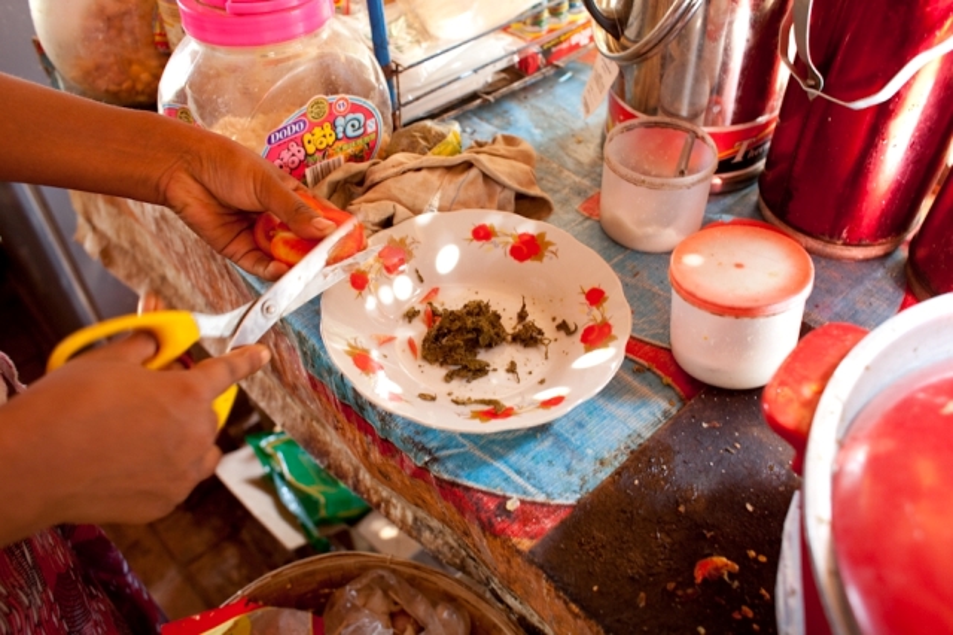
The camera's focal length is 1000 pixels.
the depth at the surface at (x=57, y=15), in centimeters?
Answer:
87.6 cm.
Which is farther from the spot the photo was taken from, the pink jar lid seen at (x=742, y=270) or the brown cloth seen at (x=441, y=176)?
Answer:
The brown cloth.
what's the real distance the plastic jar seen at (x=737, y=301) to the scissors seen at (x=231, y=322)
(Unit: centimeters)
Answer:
31.5 cm.
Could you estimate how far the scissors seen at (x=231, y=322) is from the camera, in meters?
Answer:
0.625 m.
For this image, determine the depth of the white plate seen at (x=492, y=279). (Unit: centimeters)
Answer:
76.7 cm.
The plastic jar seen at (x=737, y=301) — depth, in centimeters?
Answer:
62.2 cm.
